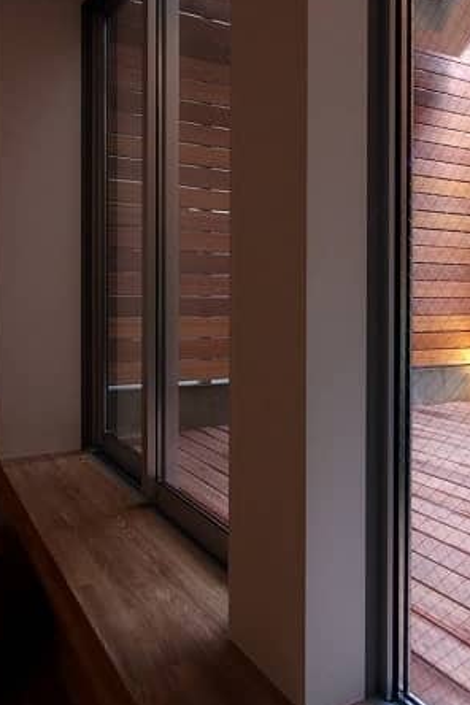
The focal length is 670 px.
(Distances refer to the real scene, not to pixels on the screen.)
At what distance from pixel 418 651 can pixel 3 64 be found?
278 centimetres

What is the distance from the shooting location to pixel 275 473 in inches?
46.1

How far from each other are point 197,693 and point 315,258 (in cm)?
77

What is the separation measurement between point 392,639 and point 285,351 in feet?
1.72

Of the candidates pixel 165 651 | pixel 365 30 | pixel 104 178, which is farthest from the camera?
pixel 104 178

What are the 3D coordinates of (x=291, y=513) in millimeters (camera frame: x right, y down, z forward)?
(100, 258, 1126)

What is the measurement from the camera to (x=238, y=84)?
1.22m

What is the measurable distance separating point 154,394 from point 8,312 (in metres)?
1.02

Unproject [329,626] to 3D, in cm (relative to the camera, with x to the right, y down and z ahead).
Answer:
(16, 44, 113)

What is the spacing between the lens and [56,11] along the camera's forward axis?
2.97 meters

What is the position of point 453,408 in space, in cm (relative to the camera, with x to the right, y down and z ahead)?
(37, 9, 109)

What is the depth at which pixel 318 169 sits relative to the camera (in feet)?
3.44

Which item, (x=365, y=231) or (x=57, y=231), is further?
(x=57, y=231)

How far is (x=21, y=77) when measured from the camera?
2.94 metres

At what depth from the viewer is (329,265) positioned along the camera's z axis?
1.07m

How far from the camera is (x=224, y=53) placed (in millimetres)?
1803

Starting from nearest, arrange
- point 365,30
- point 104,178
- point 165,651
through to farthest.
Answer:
1. point 365,30
2. point 165,651
3. point 104,178

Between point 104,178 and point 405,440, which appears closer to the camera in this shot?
point 405,440

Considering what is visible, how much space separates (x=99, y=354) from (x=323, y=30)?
7.28 ft

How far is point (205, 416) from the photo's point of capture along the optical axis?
2069 mm

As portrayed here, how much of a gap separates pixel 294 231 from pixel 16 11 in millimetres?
2455

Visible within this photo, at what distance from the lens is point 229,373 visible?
1303mm

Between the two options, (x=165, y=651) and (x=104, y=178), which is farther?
(x=104, y=178)
